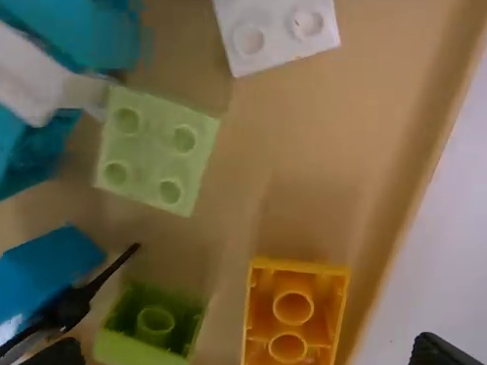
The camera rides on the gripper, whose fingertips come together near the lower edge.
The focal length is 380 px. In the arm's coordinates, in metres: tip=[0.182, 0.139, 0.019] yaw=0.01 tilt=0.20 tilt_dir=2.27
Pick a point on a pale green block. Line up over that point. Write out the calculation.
Pale green block: pixel (156, 151)
Spot straight below the gripper: (260, 292)
Offset right in the image ≈ -0.029 m
Offset up in the image ≈ 0.047 m
Image right, in the arm's axes = (cos(yaw), sin(yaw)) = (cos(0.01), sin(0.01)) = (1.000, 0.010)
Image up, in the arm's axes = (-sin(yaw), cos(yaw)) = (-0.010, 1.000)
Move = offset right × image right + offset up × image up = -0.029 × (1.000, 0.010) + 0.047 × (-0.010, 1.000) = (-0.029, 0.047) m
Goal = tip + move = (0.182, 0.139) + (-0.029, 0.047) = (0.153, 0.186) m
Distance to move = √((-0.029)² + 0.047²) = 0.055 m
Lined up to begin with (within 0.02 m)? 0.055 ≥ 0.02, so no
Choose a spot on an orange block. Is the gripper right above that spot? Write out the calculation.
Orange block: pixel (288, 344)
Spot straight below the gripper: (260, 292)
Offset right in the image ≈ 0.010 m
Offset up in the image ≈ -0.020 m
Image right, in the arm's axes = (cos(yaw), sin(yaw)) = (cos(0.01), sin(0.01)) = (1.000, 0.010)
Image up, in the arm's axes = (-sin(yaw), cos(yaw)) = (-0.010, 1.000)
Move = offset right × image right + offset up × image up = 0.010 × (1.000, 0.010) + (-0.020) × (-0.010, 1.000) = (0.010, -0.020) m
Goal = tip + move = (0.182, 0.139) + (0.010, -0.020) = (0.192, 0.119) m
Distance to move = √(0.010² + (-0.020)²) = 0.022 m
Lined up (within 0.02 m)? 0.022 ≥ 0.02, so no
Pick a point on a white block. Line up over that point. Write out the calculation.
White block: pixel (276, 23)
Spot straight below the gripper: (260, 292)
Offset right in the image ≈ 0.004 m
Offset up in the image ≈ 0.081 m
Image right, in the arm's axes = (cos(yaw), sin(yaw)) = (cos(0.01), sin(0.01)) = (1.000, 0.010)
Image up, in the arm's axes = (-sin(yaw), cos(yaw)) = (-0.010, 1.000)
Move = offset right × image right + offset up × image up = 0.004 × (1.000, 0.010) + 0.081 × (-0.010, 1.000) = (0.003, 0.081) m
Goal = tip + move = (0.182, 0.139) + (0.003, 0.081) = (0.185, 0.220) m
Distance to move = √(0.003² + 0.081²) = 0.081 m
Lined up to begin with (within 0.02 m)? 0.081 ≥ 0.02, so no
